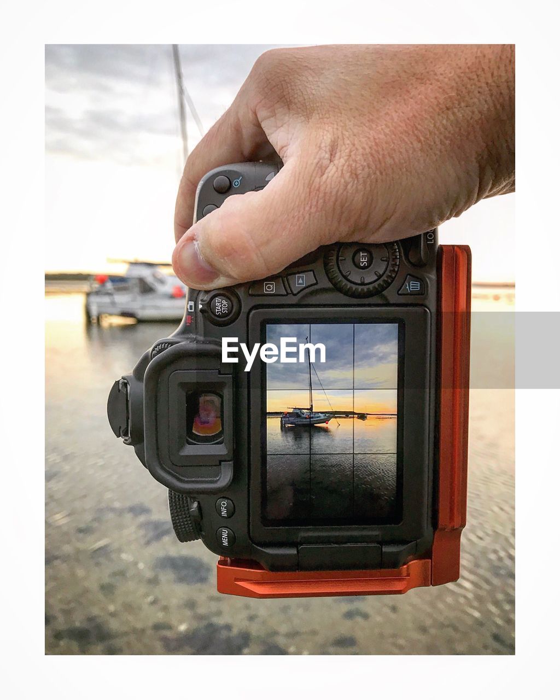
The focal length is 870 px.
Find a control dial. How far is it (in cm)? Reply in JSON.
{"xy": [362, 267], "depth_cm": 27.9}
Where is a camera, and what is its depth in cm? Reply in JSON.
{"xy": [314, 414], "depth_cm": 28.2}
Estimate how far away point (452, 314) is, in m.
0.281
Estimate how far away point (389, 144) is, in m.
0.274
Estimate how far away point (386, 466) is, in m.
0.285
